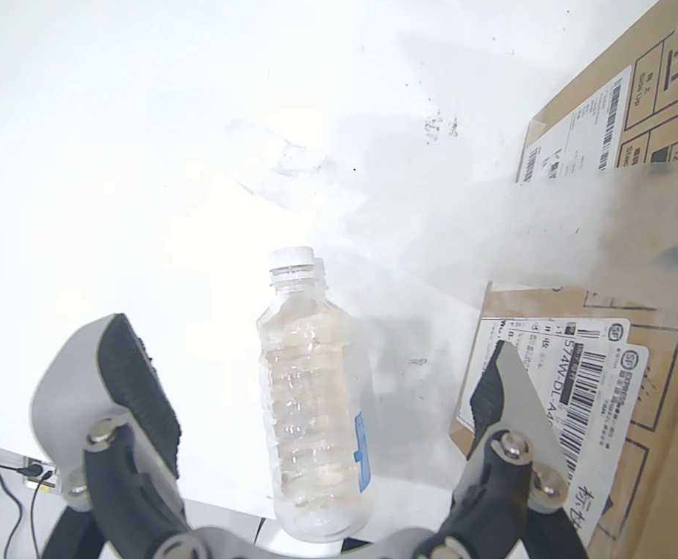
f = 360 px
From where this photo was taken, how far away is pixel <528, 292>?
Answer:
20.7 centimetres.
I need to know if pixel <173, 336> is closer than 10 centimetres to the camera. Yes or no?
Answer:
no
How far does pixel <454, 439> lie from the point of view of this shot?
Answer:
Maybe 24.3 centimetres.
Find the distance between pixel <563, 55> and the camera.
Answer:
Somewhere near 26.9 centimetres.
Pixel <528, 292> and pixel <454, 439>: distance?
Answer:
About 11.5 centimetres apart.
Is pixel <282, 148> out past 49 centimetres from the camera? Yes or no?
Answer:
no
